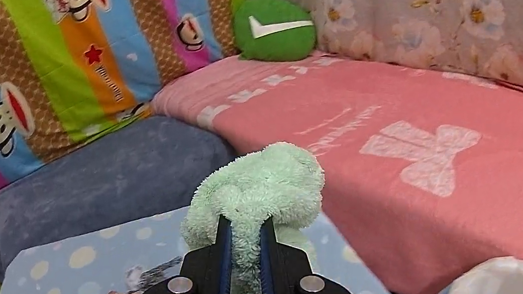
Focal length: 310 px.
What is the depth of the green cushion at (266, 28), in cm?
132.7
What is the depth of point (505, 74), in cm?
73.0
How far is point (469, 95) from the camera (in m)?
0.732
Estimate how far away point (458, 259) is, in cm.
40.8
